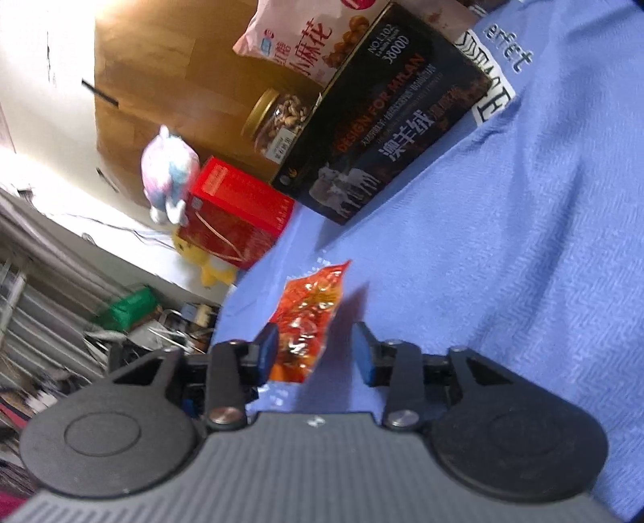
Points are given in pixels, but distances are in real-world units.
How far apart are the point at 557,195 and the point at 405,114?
0.132 metres

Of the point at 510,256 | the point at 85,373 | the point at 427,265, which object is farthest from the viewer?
the point at 85,373

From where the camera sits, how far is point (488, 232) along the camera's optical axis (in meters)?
0.117

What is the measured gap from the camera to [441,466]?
0.041 meters

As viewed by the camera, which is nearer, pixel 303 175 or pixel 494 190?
pixel 494 190

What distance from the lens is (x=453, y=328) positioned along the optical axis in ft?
0.379

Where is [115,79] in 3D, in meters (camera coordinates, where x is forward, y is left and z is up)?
(0.422, 0.401, 0.363)

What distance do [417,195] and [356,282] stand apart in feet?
0.249

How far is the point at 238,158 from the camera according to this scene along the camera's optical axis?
57.4 centimetres

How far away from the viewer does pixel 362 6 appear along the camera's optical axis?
8.59 inches

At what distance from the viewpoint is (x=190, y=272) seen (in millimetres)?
950

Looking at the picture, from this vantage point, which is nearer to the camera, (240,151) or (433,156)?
(433,156)

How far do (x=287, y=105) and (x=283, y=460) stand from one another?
43.3 centimetres

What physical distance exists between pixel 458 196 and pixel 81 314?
2.365 metres

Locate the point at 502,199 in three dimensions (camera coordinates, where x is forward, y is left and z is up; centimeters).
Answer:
(11.5, -8.5, 2.7)

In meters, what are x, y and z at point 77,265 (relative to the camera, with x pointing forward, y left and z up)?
(0.950, 0.979, -0.025)

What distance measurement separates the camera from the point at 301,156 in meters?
0.241

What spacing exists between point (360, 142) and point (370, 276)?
0.102 metres

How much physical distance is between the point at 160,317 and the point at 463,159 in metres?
1.099

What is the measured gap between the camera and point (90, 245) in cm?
82.4

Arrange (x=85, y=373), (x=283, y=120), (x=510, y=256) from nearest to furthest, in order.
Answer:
(x=510, y=256) → (x=283, y=120) → (x=85, y=373)

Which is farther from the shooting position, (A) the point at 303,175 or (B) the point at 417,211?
(A) the point at 303,175

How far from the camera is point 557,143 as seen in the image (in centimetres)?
8.5
